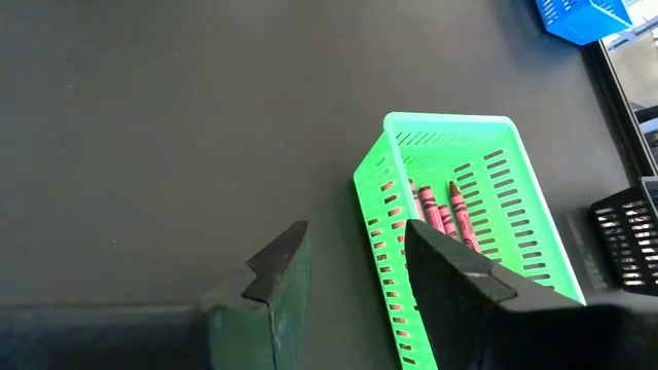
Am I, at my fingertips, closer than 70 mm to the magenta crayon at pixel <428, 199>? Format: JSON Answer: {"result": false}
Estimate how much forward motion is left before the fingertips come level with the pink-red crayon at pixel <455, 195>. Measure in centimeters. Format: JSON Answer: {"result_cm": 13.1}
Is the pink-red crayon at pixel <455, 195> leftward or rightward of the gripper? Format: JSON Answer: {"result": "right"}
